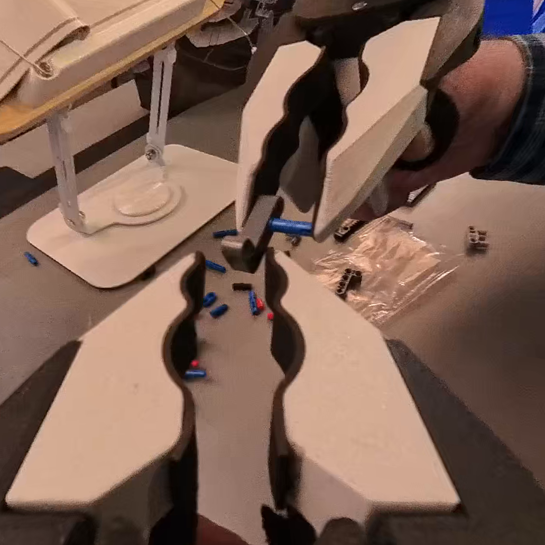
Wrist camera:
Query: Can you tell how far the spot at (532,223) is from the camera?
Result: Approximately 15.8 in
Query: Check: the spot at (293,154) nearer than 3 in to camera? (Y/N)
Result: N
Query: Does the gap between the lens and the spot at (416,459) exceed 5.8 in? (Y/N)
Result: N
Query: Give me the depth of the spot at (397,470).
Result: Approximately 2.6 in
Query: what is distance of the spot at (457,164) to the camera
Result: Approximately 10.5 in
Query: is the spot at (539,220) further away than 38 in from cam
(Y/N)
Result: N
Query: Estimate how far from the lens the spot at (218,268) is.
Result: Approximately 15.0 in
